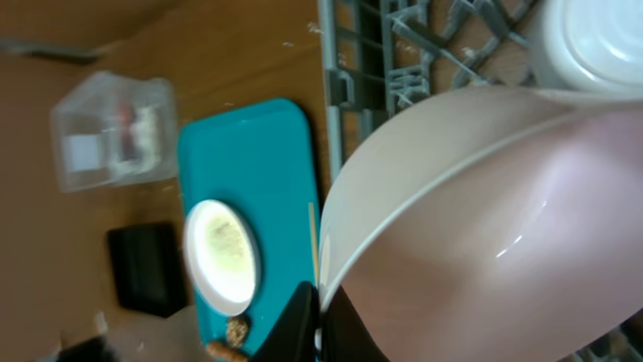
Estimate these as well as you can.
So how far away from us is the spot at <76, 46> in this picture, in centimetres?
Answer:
71.1
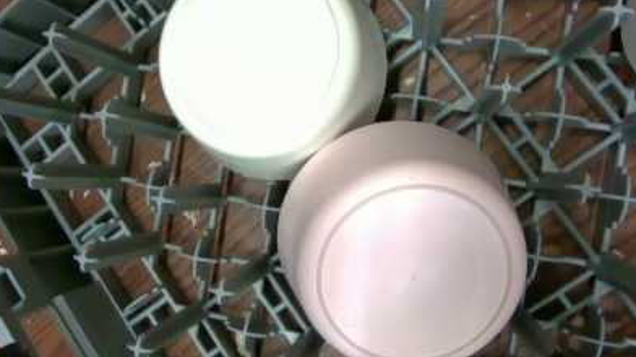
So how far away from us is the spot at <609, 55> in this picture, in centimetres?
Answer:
29.1
